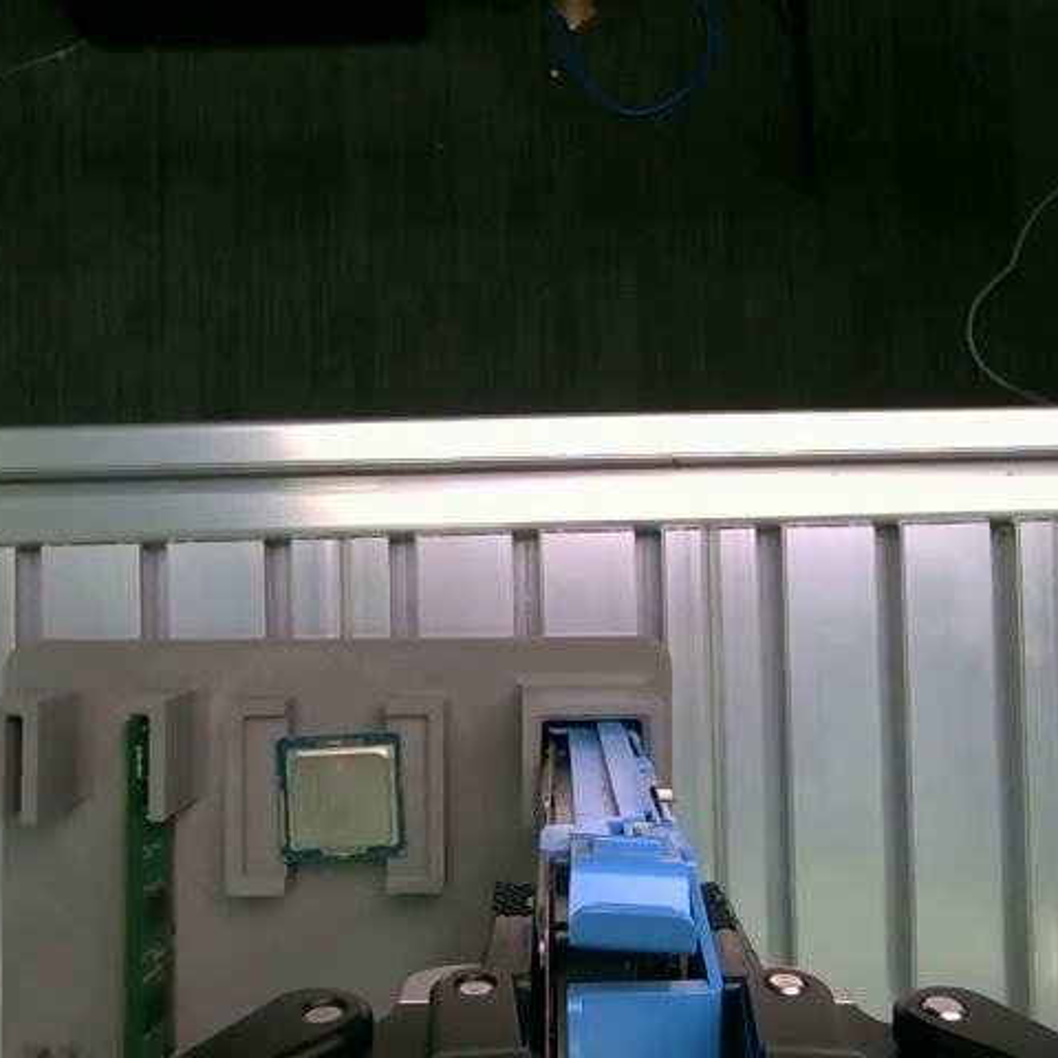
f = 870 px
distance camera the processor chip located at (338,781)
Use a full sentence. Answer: The scene depth at the processor chip located at (338,781) is 258 mm.
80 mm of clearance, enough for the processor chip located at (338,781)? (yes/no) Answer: yes
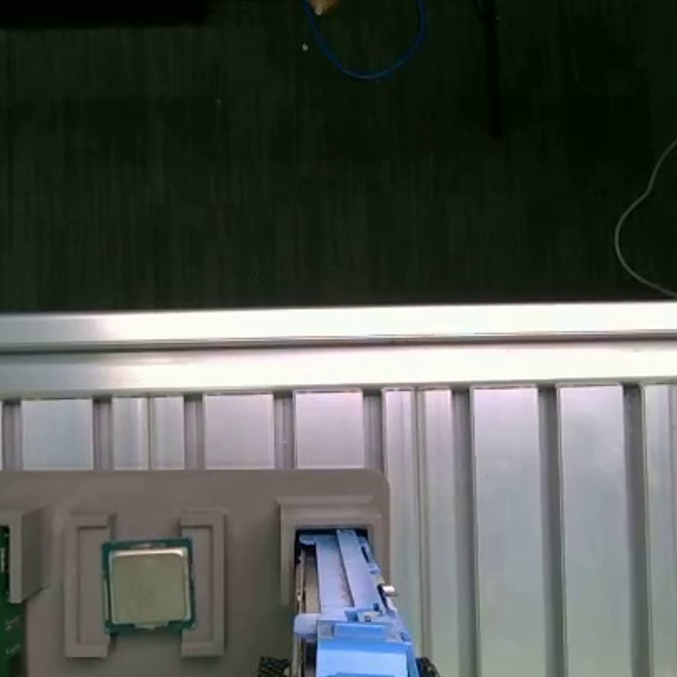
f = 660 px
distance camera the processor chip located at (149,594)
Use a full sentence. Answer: The scene depth at the processor chip located at (149,594) is 269 mm.
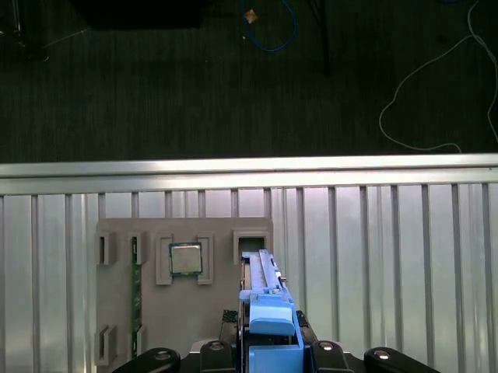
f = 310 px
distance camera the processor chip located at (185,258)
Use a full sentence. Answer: The scene depth at the processor chip located at (185,258) is 347 mm.
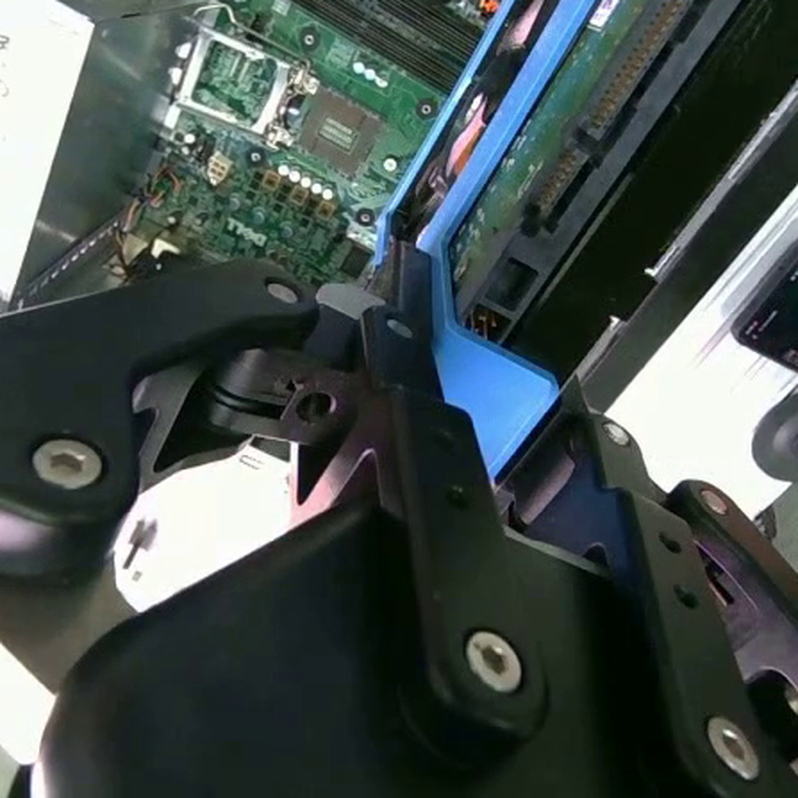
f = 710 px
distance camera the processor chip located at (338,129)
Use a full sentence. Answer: The scene depth at the processor chip located at (338,129) is 412 mm.
